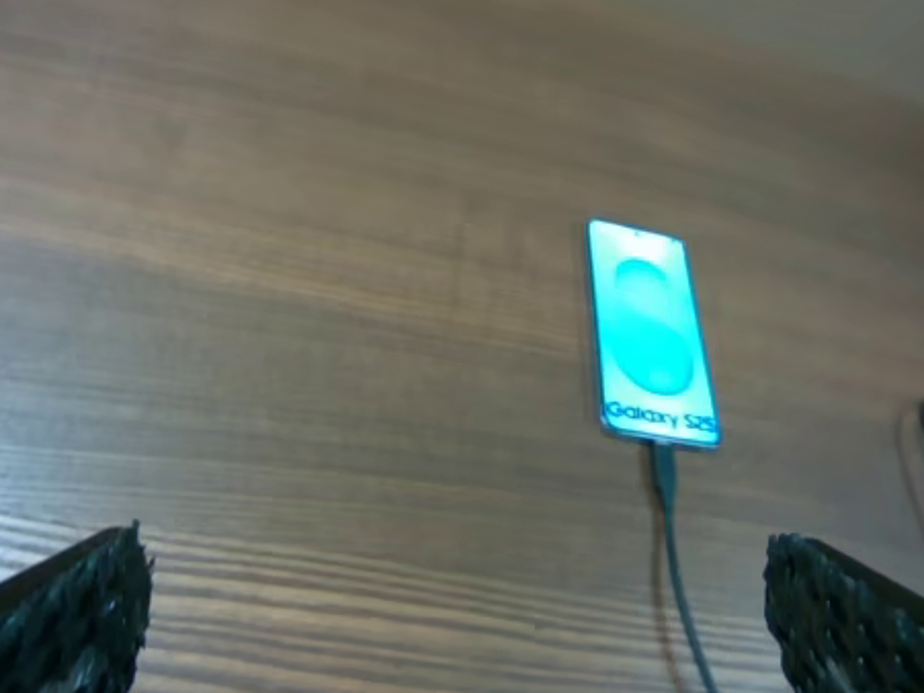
The side offset from the fingertips to the phone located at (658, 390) works out to 10 cm right.
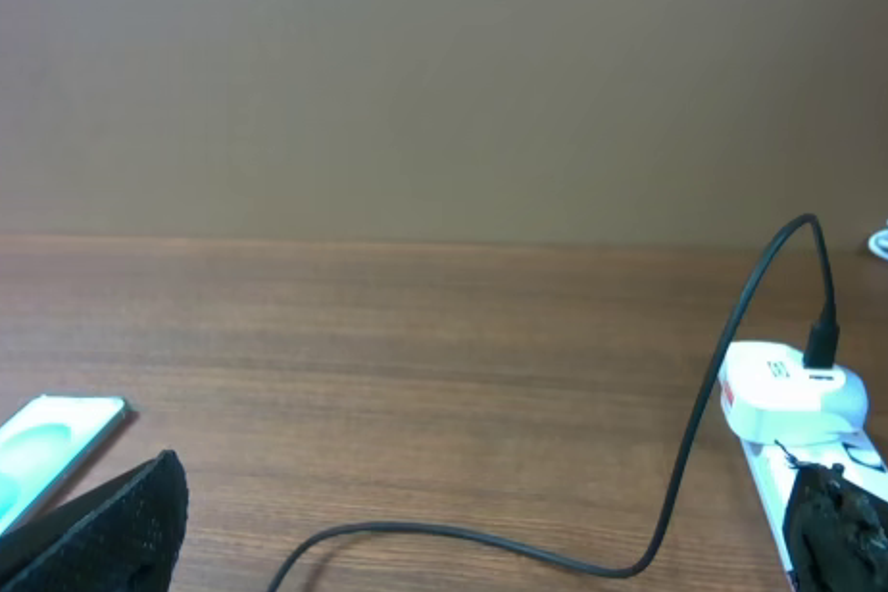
The side offset from the fingertips to the phone works out to 27 cm left.
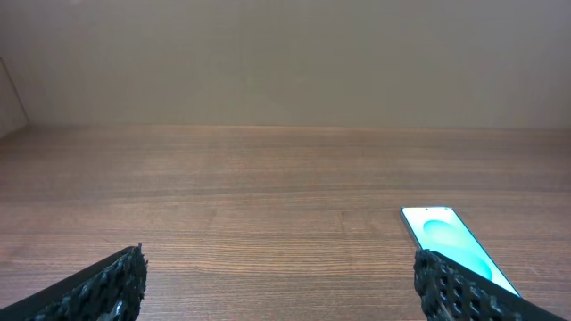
The side offset from the fingertips to the phone works out to 18 cm right.
